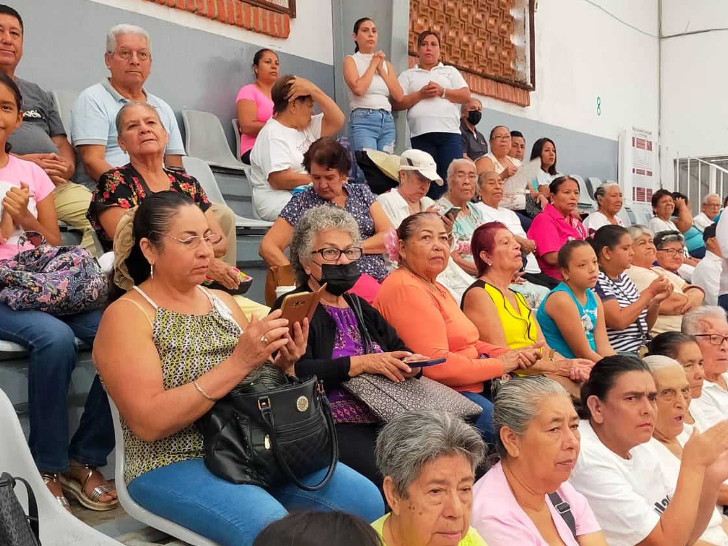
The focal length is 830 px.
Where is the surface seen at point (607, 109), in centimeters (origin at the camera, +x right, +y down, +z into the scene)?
(291, -196, 981)

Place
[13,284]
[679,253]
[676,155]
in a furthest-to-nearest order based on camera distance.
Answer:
[676,155] > [679,253] > [13,284]

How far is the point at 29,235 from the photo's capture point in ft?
8.34

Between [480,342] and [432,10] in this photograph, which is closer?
[480,342]

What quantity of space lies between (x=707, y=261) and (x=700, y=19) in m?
6.25

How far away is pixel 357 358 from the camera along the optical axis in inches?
90.9

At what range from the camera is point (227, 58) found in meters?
5.03

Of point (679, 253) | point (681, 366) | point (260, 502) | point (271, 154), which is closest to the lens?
point (260, 502)

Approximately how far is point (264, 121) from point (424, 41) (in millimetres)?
1498

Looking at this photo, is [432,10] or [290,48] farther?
[432,10]

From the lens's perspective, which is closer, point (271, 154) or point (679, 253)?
point (271, 154)

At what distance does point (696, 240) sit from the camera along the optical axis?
742cm

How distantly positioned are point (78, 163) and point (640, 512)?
252 centimetres

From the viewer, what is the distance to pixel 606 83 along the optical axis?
32.2ft

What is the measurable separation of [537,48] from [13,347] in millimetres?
7366

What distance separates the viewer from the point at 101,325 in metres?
1.83

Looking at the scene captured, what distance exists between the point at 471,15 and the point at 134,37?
15.1 feet

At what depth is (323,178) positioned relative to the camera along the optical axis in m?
3.39

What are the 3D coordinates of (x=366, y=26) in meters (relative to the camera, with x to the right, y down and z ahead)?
(0.02, -1.56, 5.32)

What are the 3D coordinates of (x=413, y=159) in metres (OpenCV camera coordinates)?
(0.24, -0.54, 3.94)

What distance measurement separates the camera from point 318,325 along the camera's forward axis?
94.3 inches

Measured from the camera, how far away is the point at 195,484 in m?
1.73

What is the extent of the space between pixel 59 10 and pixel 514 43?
16.1 feet
